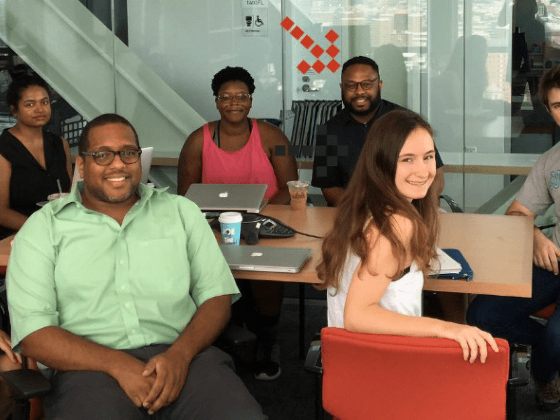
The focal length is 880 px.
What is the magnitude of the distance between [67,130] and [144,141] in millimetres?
566

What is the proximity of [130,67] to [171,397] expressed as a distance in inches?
159

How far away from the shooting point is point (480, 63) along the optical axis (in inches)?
223

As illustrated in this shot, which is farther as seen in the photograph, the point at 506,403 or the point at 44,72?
the point at 44,72

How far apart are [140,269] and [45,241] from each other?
0.30 m

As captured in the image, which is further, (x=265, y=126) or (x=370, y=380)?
(x=265, y=126)

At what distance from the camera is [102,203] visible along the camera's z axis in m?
2.89

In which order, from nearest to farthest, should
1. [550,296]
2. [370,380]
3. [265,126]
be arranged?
[370,380] < [550,296] < [265,126]

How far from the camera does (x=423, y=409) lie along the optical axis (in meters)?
1.96

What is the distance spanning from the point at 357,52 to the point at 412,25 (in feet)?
1.31

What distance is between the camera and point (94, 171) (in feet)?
9.34

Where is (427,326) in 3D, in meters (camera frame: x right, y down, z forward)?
(0.37, 0.29, 2.22)

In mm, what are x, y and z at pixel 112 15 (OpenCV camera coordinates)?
(-1169, -1357, 6152)

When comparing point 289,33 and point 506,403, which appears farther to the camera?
point 289,33

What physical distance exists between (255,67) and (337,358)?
4221mm

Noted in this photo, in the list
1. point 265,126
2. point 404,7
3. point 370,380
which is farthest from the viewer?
point 404,7

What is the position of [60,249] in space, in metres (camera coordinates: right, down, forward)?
(-0.68, 0.12, 2.75)

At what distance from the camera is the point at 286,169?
4.53 meters

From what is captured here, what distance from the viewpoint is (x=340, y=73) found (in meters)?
5.88

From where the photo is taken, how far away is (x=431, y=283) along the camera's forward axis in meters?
2.81

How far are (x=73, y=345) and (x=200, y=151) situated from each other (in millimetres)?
2080

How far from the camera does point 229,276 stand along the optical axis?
2.91 metres

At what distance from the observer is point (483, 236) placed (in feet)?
10.9
